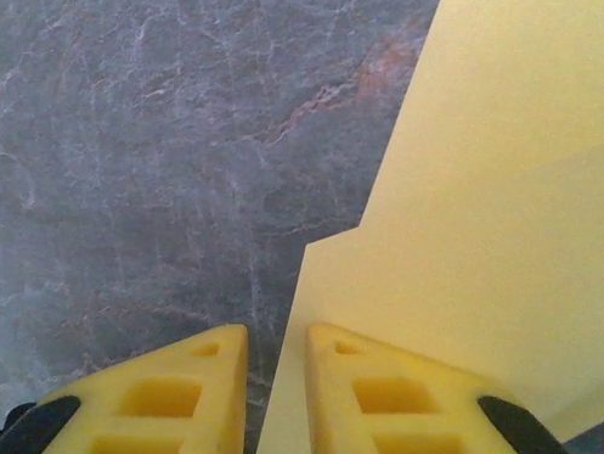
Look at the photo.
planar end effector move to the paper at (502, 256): 4.2 centimetres to the right and 1.9 centimetres up.
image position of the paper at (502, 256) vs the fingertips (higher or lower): Higher.
